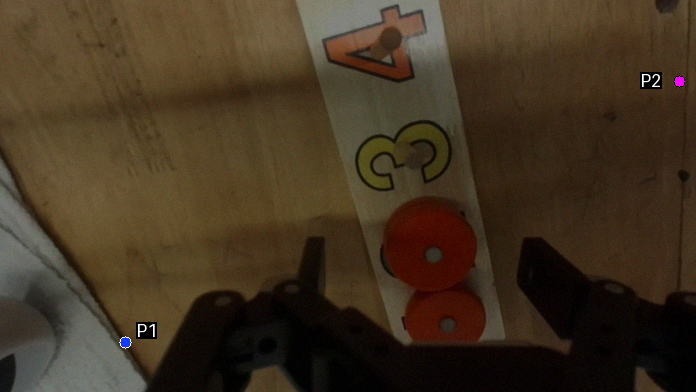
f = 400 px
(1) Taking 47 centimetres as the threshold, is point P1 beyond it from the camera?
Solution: no
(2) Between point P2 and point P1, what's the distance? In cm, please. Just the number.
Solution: 29.4
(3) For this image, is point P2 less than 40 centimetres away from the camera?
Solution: yes
